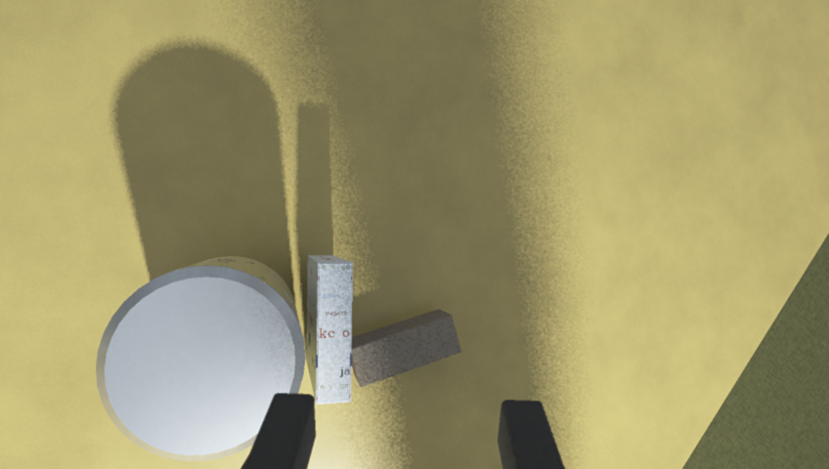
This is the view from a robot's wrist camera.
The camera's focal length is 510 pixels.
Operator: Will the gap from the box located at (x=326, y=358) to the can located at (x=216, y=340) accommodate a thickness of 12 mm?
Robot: no
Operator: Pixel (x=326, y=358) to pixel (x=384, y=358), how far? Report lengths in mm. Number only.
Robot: 70
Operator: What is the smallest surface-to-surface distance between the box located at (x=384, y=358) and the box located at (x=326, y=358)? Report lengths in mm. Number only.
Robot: 7
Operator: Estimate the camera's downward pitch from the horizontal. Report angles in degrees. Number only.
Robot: 75
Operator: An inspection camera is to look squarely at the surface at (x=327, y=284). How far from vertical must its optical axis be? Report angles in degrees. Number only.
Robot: 0
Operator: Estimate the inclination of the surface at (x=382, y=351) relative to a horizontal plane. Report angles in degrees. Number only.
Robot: 0
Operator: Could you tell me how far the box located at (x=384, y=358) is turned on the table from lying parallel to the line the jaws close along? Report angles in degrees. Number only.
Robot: 17
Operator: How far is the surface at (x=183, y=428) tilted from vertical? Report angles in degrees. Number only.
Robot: 90
